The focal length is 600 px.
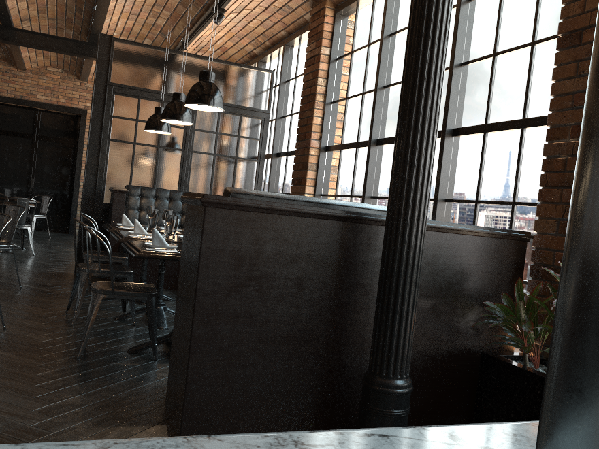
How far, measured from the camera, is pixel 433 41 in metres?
2.83

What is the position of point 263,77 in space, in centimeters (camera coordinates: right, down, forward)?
(-51, -208, 860)

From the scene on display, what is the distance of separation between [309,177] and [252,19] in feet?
9.44

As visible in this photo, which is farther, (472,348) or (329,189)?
(329,189)

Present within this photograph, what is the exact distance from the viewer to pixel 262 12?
8076 millimetres

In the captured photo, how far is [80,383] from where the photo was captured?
11.5 feet

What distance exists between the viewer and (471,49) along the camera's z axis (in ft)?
15.2

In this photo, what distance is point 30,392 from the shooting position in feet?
10.7

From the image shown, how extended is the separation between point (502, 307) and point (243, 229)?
1.38 meters

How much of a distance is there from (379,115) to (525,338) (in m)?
3.21

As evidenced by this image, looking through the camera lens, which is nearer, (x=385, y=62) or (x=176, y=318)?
(x=176, y=318)

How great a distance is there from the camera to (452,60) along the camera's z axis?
470 cm

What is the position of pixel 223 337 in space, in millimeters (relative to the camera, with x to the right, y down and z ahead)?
(-360, 535, 2876)

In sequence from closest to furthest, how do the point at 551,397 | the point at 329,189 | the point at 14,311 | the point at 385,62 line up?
the point at 551,397, the point at 14,311, the point at 385,62, the point at 329,189

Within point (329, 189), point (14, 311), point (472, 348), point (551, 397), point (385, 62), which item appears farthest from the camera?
point (329, 189)

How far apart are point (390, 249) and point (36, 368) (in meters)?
2.31

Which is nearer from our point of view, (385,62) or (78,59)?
(385,62)

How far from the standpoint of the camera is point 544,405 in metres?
0.28

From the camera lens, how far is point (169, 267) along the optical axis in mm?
7304

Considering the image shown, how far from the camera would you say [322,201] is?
3220 mm

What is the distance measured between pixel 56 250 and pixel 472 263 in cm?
852

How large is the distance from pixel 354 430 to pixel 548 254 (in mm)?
3097

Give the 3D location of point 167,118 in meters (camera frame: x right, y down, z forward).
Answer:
(-1.14, -0.92, 5.26)
